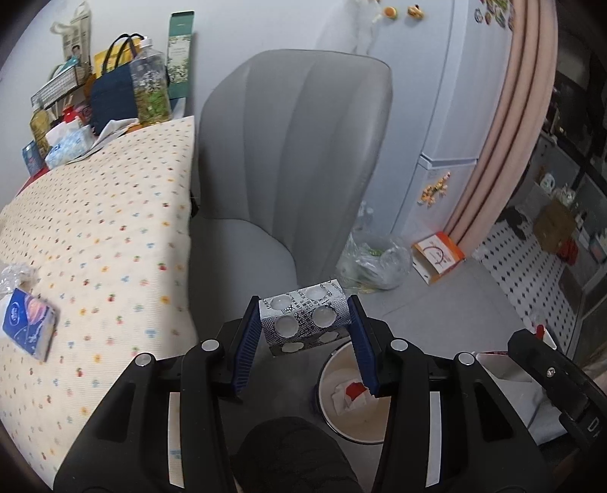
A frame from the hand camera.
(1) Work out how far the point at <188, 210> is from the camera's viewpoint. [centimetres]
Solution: 26.7cm
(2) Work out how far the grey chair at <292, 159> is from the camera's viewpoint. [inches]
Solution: 18.6in
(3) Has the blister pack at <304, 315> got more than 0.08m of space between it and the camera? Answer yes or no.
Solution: yes
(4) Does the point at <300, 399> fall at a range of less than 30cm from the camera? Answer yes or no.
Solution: no
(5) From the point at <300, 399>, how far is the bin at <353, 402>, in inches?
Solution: 8.9in
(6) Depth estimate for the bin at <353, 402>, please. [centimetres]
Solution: 54.9cm
